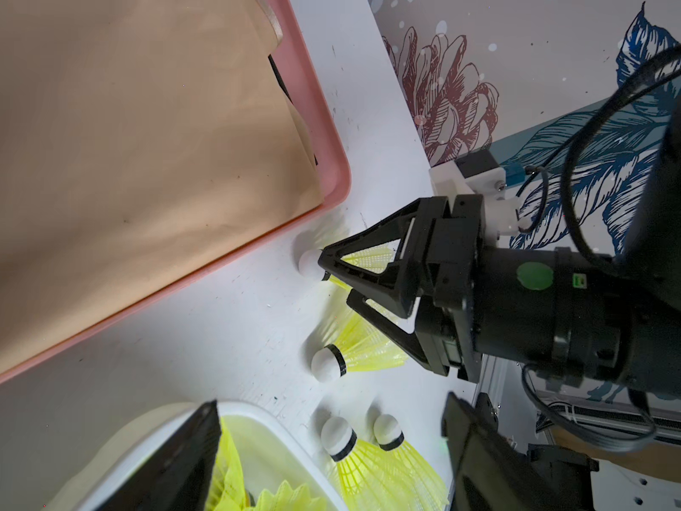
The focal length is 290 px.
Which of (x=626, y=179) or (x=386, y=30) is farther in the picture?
(x=386, y=30)

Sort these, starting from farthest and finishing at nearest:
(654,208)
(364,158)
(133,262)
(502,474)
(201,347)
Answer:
(364,158) > (201,347) > (133,262) > (654,208) > (502,474)

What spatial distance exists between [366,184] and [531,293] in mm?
233

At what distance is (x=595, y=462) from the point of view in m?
0.349

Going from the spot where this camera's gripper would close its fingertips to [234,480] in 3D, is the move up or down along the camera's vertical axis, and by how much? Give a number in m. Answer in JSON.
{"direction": "down", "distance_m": 0.055}

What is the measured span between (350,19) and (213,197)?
323mm

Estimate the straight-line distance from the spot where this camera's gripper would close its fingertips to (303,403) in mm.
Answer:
156

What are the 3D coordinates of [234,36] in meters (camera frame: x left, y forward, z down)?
(0.077, 0.203, -0.149)

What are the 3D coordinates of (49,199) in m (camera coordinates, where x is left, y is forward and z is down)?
(0.140, 0.134, -0.025)

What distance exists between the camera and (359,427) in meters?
0.277

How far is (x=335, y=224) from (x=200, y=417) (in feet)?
0.736

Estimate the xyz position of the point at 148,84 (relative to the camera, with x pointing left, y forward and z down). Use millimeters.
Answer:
(116, 169, -97)

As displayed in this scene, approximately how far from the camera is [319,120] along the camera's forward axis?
0.940ft

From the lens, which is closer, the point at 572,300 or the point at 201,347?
the point at 572,300

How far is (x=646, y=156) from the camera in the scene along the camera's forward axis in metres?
0.403

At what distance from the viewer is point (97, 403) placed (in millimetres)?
145

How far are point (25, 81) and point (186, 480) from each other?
182 millimetres

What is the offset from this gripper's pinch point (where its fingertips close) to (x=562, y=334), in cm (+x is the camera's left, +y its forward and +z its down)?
(-9.8, 3.0, -1.7)

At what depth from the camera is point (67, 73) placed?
0.469 ft

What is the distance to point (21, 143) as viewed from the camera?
129 millimetres

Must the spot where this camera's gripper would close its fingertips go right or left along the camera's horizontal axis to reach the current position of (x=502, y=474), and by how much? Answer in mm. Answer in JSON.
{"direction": "right", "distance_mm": 40}

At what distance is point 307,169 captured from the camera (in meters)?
0.255

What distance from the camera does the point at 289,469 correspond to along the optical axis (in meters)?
0.158

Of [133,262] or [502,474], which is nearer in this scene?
[502,474]

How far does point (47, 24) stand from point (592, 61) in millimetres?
558

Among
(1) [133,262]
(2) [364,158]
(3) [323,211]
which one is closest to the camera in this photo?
(1) [133,262]

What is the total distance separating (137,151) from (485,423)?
0.205 m
